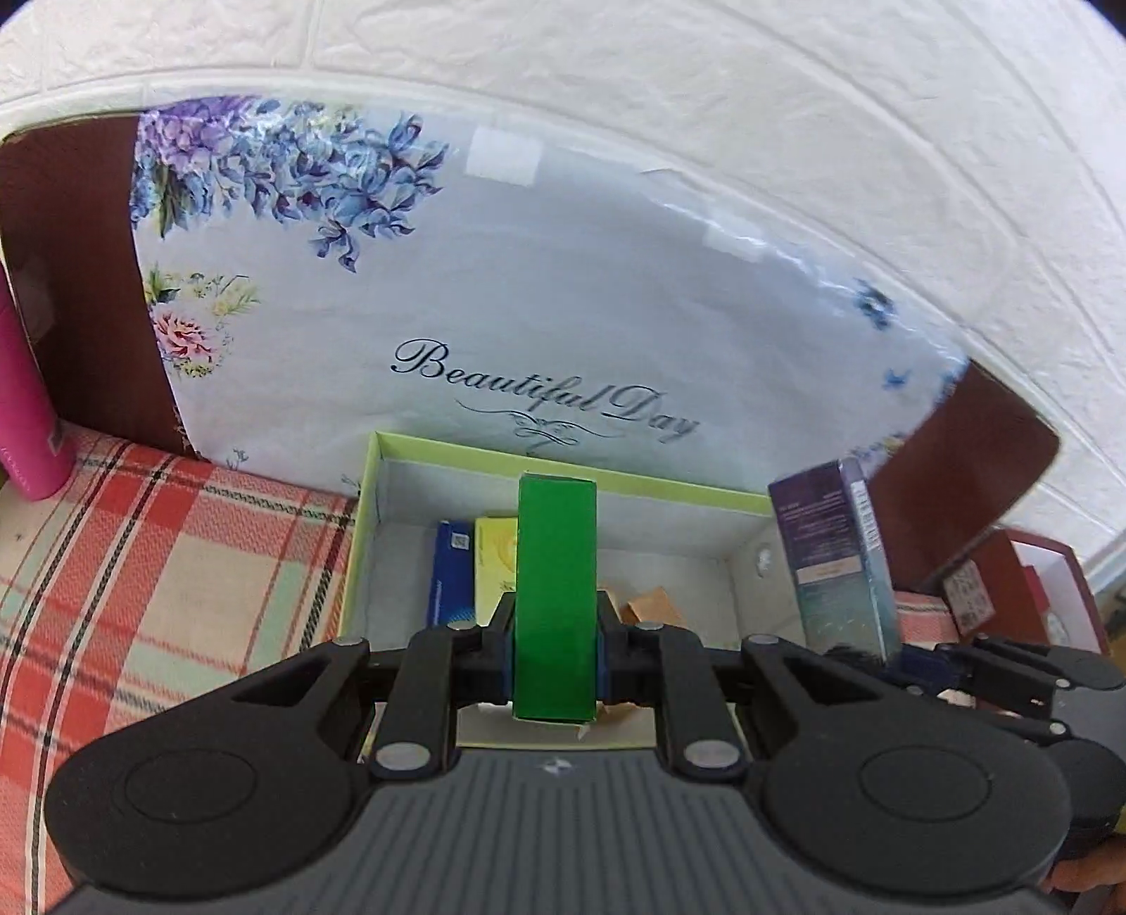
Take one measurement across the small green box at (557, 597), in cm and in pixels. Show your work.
Physical size ~ 1.8 cm
Edge pixels: (516, 597), (596, 598)
Size in pixels = sqrt((596 - 516)**2 + (598 - 597)**2) = 80 px
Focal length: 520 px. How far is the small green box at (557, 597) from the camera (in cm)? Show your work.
Depth = focal length * physical size / size in pixels = 520 * 1.8 / 80 = 11.7 cm
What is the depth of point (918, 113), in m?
0.16
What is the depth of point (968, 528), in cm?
38.3
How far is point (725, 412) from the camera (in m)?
0.29
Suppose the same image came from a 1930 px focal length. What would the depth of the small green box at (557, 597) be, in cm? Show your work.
Depth = focal length * physical size / size in pixels = 1930 * 1.8 / 80 = 43.4 cm
